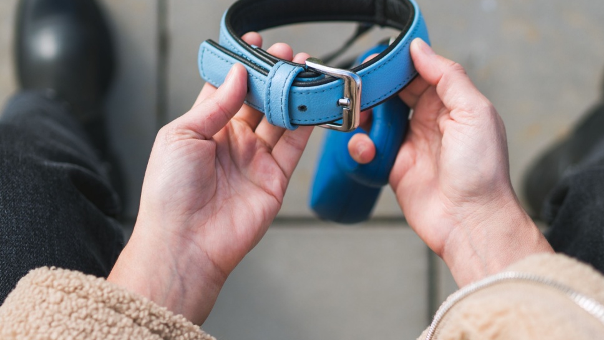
Point 231,55 lies at a distance from the metal buckle at 347,97 of about seven centimetres.
By my estimate, the metal buckle is forty-one centimetres from the camera.
Looking at point 63,2 and point 210,192, what sits nearer the lens is point 210,192.
Point 63,2 and point 210,192 are thirty-six centimetres apart.
